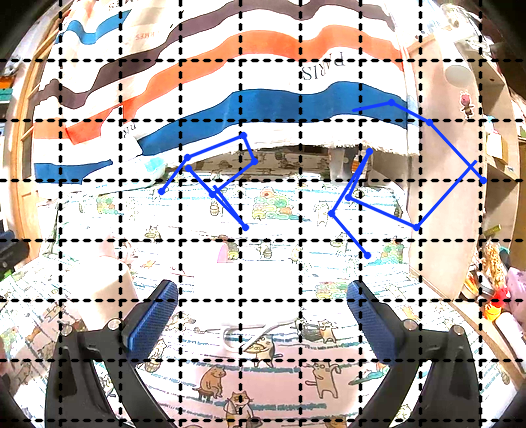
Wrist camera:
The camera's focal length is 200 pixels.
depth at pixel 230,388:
13.9 cm
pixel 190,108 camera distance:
36.7 cm
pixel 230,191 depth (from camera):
37.1 cm
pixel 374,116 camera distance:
27.6 cm
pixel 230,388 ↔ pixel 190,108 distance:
47.5 cm
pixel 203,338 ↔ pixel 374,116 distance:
42.1 cm
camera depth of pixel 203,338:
20.2 cm
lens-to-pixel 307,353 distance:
18.3 cm
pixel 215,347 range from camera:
19.1 cm
